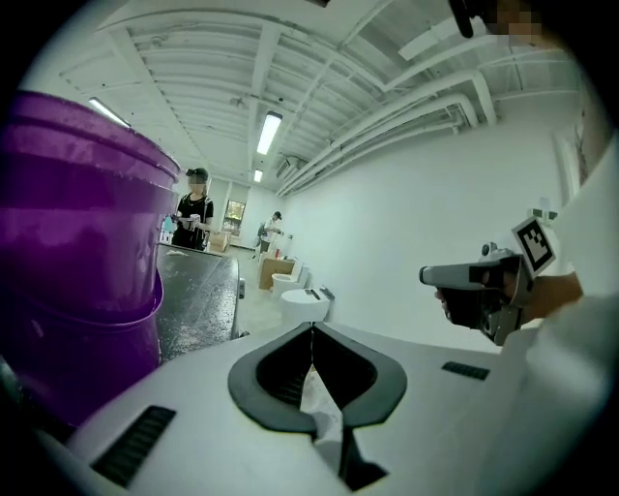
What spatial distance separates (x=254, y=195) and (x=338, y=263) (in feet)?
12.451

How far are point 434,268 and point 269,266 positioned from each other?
2773mm

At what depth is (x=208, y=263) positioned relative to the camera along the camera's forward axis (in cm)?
38.0

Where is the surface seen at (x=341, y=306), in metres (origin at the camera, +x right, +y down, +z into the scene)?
(0.428, 0.714, 1.801)

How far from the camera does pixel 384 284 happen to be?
4.382 ft

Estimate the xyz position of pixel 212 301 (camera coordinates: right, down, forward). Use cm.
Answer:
(-16.6, 8.7, 21.8)

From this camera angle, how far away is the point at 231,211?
429.1 cm

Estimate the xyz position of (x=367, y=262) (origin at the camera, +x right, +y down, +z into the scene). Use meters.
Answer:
(0.663, 0.120, 1.594)

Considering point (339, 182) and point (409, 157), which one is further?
point (339, 182)

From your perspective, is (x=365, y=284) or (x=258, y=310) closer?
(x=365, y=284)

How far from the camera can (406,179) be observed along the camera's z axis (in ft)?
4.103

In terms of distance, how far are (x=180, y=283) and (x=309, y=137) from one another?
9.117 feet

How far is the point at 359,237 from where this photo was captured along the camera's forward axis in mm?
1776

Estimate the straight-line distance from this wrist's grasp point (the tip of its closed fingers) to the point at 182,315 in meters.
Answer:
0.195

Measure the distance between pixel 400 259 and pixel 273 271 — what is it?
2240mm

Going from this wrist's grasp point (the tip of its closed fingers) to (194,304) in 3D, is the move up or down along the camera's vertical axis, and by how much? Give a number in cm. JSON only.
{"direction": "down", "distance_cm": 3.2}

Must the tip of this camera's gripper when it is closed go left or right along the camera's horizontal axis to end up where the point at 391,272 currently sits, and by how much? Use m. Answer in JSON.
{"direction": "right", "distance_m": 0.786}

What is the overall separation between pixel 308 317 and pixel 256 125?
3.061m

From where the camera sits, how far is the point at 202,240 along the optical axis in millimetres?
1397

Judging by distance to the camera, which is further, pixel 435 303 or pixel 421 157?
pixel 421 157

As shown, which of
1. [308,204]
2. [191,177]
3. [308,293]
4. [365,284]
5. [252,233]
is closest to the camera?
[191,177]

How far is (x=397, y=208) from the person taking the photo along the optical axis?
4.384 ft

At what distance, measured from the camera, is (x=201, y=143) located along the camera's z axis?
268.4 centimetres

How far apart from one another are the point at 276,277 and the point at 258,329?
1.062 metres

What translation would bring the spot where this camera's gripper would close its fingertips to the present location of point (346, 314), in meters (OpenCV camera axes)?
(0.461, 0.725, 1.585)

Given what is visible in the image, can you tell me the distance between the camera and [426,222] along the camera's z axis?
1048 millimetres

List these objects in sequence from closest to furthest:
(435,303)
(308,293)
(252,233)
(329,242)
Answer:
(435,303), (308,293), (329,242), (252,233)
